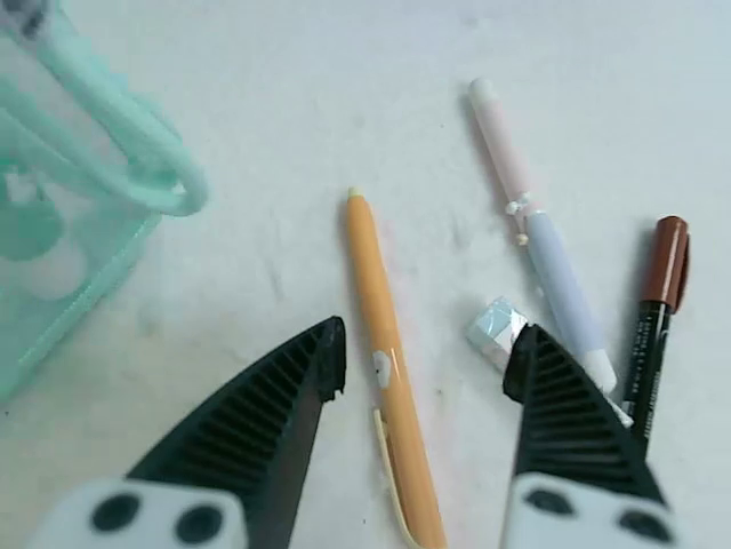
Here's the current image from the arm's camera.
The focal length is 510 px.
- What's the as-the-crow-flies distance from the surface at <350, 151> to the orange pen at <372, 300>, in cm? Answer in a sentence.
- The distance separating the surface at <350, 151> and the orange pen at <372, 300> is roughly 7.3 centimetres.
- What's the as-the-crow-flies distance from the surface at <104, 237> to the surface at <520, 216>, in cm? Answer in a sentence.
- The distance separating the surface at <104, 237> and the surface at <520, 216> is roughly 17.0 centimetres.
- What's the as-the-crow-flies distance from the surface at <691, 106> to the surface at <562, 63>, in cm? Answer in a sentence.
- The distance separating the surface at <691, 106> and the surface at <562, 63> is roughly 6.7 centimetres.
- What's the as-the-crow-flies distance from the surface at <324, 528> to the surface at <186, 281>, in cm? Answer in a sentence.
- The distance separating the surface at <324, 528> and the surface at <186, 281> is roughly 10.4 centimetres.
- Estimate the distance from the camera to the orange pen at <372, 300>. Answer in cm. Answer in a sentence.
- The camera is separated from the orange pen at <372, 300> by 19.8 centimetres.
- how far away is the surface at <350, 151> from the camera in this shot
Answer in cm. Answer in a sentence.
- As far as I can tell, the surface at <350, 151> is 23.0 centimetres from the camera.
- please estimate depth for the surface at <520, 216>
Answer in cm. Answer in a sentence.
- The camera is separated from the surface at <520, 216> by 22.0 centimetres.
